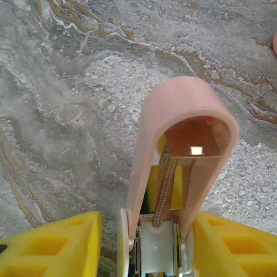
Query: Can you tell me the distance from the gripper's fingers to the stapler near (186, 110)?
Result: About 61 millimetres straight-line.
